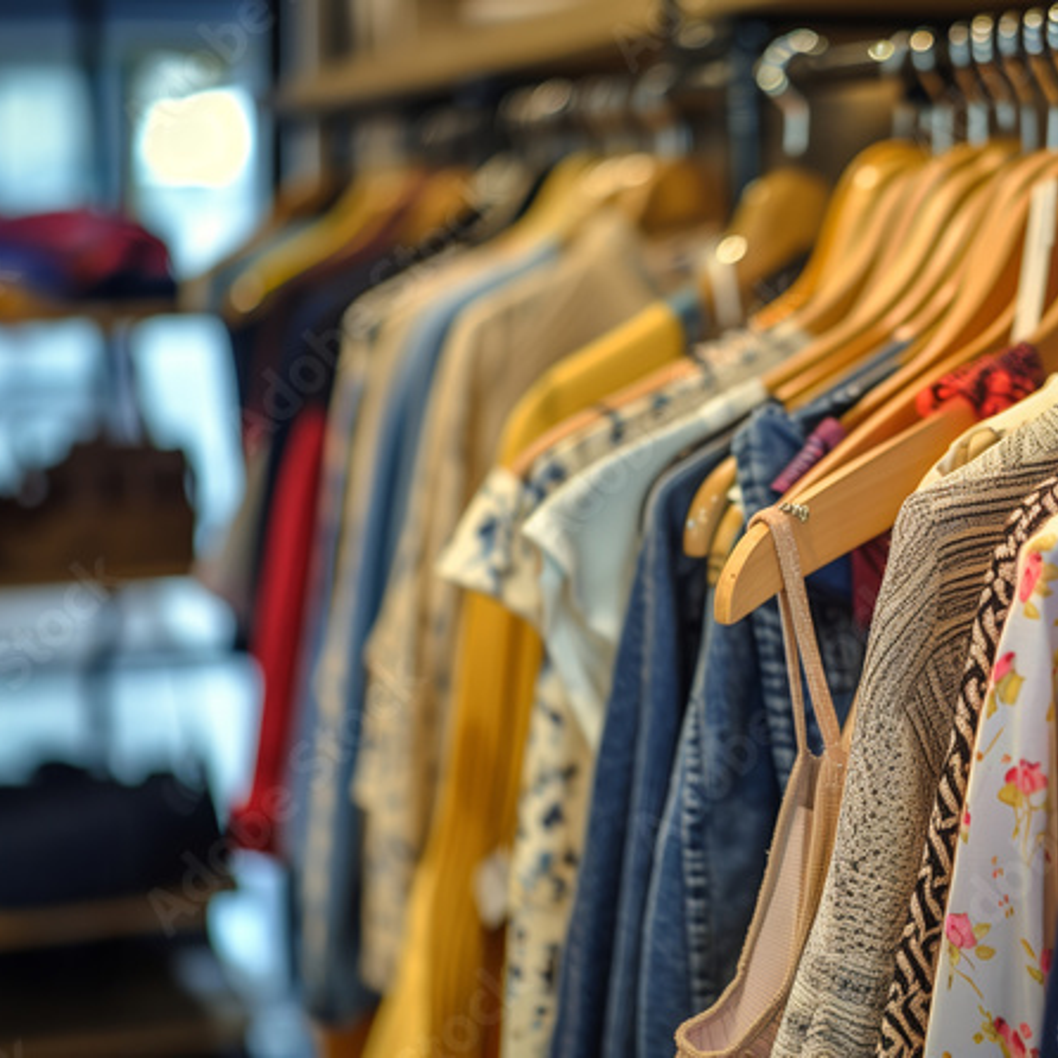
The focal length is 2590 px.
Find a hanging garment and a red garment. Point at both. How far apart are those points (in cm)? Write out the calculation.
Hanging garment: at (440, 496), depth: about 220.4 cm
Red garment: at (281, 627), depth: about 255.2 cm
Difference across the image: about 20.7 cm
Depth difference = 255.2 - 220.4 = 34.8 cm
Distance = sqrt(difference across the image^2 + depth difference^2) = sqrt(20.7^2 + 34.8^2) = 40.5 cm
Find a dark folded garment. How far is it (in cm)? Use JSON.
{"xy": [67, 840], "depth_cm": 316.3}
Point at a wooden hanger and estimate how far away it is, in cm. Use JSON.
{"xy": [895, 281], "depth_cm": 189.1}
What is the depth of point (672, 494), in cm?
180.6
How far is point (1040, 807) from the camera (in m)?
1.502
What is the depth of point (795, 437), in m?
1.751
